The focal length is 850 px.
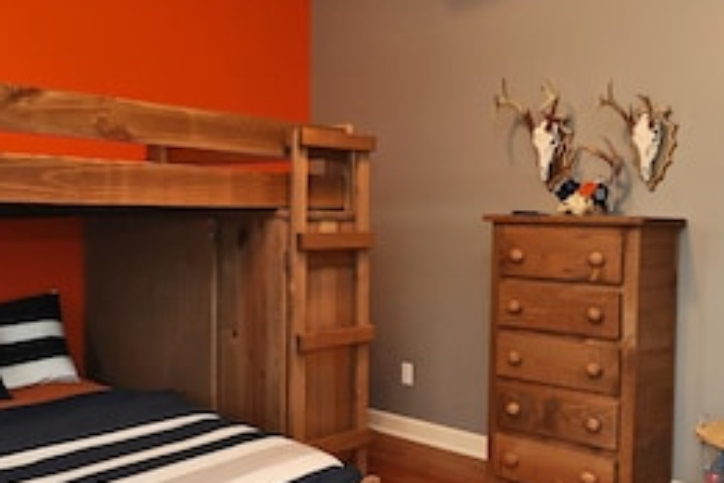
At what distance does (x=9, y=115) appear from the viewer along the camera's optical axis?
2.22m

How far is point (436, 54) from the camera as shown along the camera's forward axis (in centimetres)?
419

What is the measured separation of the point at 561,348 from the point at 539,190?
850 mm

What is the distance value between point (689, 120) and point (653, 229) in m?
0.50

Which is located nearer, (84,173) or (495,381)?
(84,173)

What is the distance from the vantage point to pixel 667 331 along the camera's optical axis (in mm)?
3268

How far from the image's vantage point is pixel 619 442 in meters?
3.11

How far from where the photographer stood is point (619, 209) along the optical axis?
3.53 metres

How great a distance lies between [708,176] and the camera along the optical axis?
10.7 ft

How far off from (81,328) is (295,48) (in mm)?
1895

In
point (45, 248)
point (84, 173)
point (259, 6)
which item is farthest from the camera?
point (259, 6)

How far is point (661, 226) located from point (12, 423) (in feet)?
7.83

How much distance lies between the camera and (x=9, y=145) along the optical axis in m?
3.60

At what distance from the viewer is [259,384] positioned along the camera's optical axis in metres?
3.19

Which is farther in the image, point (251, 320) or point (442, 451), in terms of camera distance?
point (442, 451)

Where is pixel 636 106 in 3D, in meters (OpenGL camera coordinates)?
(1.14, 0.56, -3.46)

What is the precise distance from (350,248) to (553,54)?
1.36 meters

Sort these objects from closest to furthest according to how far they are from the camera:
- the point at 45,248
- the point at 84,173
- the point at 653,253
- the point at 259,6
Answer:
the point at 84,173
the point at 653,253
the point at 45,248
the point at 259,6

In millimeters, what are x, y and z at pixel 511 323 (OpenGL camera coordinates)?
(613, -332, -3398)

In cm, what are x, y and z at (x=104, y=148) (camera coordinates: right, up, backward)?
(-116, 42, -392)

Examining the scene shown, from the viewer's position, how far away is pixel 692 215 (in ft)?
10.8

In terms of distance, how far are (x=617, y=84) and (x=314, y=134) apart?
1381mm

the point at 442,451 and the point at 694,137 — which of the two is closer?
the point at 694,137
